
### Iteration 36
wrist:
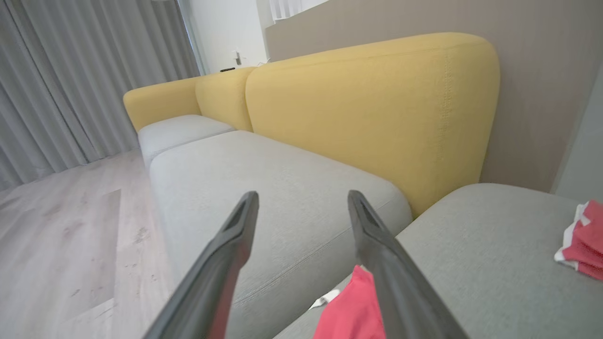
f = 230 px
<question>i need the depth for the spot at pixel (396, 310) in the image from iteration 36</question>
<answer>6.1 centimetres</answer>
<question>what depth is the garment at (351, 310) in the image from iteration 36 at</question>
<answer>27.9 centimetres</answer>

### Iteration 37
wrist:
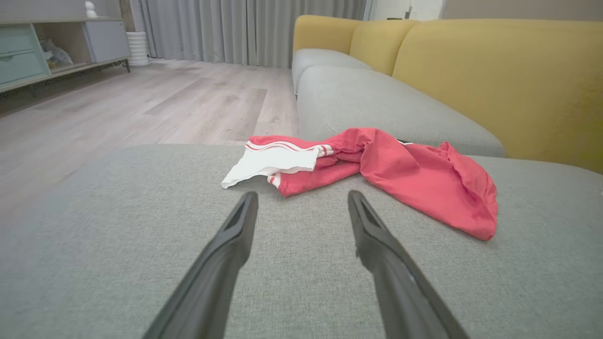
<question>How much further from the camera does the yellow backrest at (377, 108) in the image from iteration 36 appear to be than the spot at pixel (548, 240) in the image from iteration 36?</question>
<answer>30.0 centimetres</answer>
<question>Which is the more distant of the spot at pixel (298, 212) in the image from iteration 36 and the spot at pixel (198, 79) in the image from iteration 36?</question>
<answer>the spot at pixel (198, 79) in the image from iteration 36</answer>
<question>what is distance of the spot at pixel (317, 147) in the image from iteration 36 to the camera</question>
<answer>90.6 centimetres</answer>
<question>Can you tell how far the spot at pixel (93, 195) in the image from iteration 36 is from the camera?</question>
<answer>168.9 centimetres</answer>
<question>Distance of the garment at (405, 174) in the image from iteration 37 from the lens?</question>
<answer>33.9 centimetres</answer>
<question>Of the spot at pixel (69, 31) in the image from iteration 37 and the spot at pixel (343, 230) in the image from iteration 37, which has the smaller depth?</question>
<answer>the spot at pixel (343, 230) in the image from iteration 37</answer>
